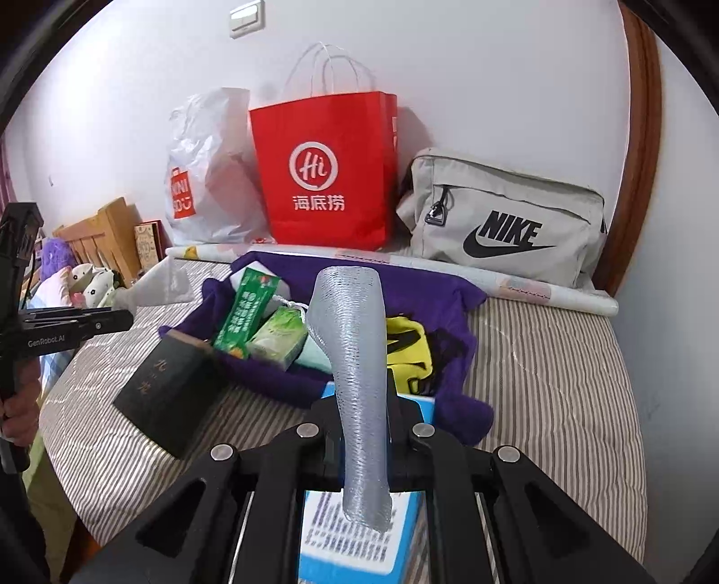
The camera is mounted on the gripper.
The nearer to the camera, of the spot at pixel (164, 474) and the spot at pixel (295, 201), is the spot at pixel (164, 474).
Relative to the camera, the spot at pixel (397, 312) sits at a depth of 35.7cm.
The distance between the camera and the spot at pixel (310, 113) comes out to 34.1cm.
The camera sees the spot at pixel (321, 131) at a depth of 35.7cm.
